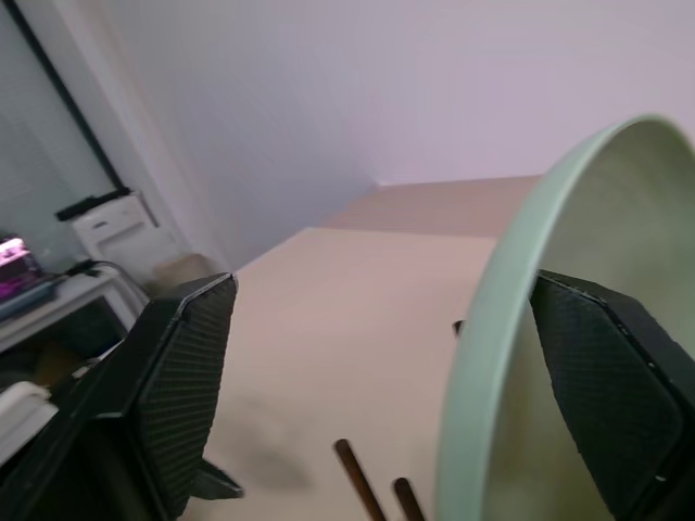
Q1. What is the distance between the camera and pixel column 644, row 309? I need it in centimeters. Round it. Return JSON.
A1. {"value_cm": 7}

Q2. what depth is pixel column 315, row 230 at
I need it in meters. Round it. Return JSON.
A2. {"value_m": 0.85}

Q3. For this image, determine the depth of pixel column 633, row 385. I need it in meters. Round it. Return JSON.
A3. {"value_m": 0.07}

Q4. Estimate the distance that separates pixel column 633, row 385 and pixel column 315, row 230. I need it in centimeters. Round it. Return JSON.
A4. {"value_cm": 79}

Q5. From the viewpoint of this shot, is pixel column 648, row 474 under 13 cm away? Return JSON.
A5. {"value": true}

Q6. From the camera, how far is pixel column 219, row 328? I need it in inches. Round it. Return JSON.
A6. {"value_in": 4}

